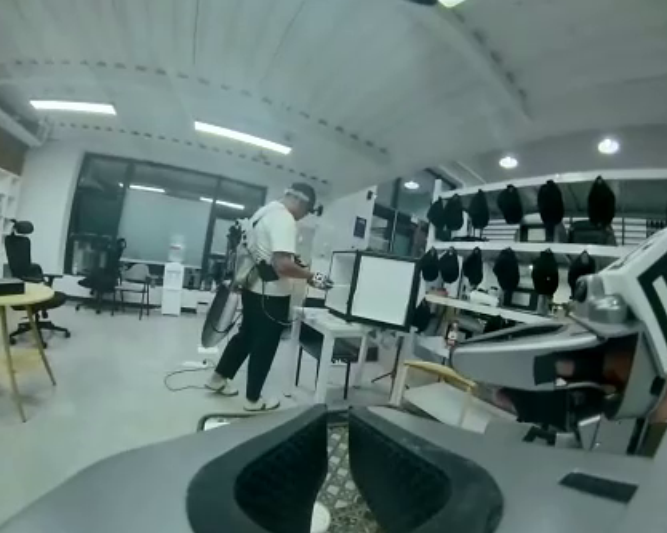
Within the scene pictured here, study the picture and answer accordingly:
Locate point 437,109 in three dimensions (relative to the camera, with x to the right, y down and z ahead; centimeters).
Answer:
(104.1, -161.9, 215.0)

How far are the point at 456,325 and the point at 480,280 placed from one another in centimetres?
40.8

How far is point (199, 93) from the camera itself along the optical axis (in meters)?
2.155

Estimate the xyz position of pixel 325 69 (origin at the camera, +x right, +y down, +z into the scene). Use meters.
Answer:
(-0.080, -1.839, 1.943)

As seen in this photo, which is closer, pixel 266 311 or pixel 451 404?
pixel 266 311

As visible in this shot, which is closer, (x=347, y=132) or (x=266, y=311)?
(x=266, y=311)

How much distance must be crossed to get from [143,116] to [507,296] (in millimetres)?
4854

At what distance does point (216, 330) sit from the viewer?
1.388 metres

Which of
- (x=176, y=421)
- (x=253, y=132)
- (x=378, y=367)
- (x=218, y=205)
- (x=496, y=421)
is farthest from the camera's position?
(x=218, y=205)

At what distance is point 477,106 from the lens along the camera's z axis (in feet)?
6.234

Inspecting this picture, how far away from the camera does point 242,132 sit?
2.641 metres

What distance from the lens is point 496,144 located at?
230.0cm

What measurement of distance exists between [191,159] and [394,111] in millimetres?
3556

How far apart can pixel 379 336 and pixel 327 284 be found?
51.4cm

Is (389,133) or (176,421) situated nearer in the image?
(176,421)

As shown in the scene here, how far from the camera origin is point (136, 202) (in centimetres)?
365.2

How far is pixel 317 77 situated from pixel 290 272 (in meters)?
1.997

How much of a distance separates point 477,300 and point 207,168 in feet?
15.253

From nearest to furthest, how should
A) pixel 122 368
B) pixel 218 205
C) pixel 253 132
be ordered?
pixel 122 368 < pixel 253 132 < pixel 218 205

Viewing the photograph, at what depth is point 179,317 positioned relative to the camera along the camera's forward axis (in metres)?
3.525

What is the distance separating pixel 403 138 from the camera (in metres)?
2.822

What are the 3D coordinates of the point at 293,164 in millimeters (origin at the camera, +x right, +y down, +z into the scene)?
(-718, -1854, 4207)

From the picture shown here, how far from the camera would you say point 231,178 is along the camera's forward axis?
14.539 ft
